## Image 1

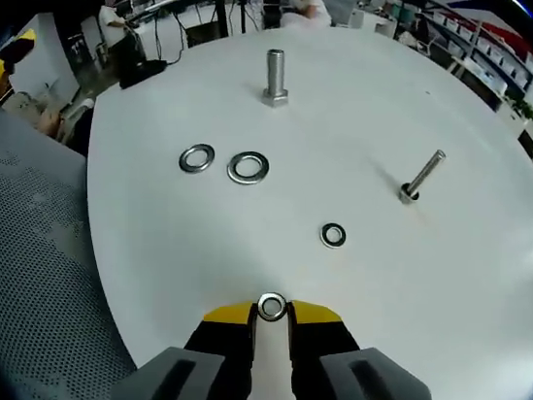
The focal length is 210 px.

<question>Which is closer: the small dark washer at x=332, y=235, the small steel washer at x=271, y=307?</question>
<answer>Of the small steel washer at x=271, y=307 and the small dark washer at x=332, y=235, the one nearer the lens is the small steel washer.</answer>
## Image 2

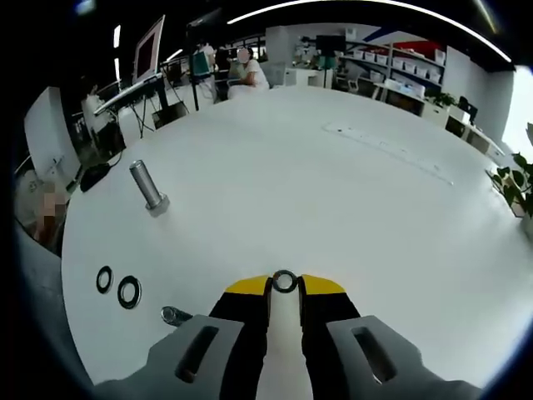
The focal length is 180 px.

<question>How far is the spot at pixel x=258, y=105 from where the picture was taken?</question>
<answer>The camera's distance to the spot at pixel x=258, y=105 comes out to 0.491 m.</answer>
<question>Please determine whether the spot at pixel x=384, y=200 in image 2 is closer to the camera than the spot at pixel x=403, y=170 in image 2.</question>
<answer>yes</answer>
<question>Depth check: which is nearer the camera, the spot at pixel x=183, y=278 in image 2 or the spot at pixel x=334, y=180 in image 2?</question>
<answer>Of the spot at pixel x=334, y=180 in image 2 and the spot at pixel x=183, y=278 in image 2, the one nearer the lens is the spot at pixel x=183, y=278 in image 2.</answer>
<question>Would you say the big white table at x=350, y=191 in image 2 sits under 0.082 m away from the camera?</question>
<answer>no</answer>
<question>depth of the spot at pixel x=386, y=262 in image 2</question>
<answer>The distance between the lens and the spot at pixel x=386, y=262 in image 2 is 0.131 m.</answer>
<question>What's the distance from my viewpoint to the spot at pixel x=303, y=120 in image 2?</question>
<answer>Measured from the camera, the spot at pixel x=303, y=120 in image 2 is 0.375 m away.</answer>
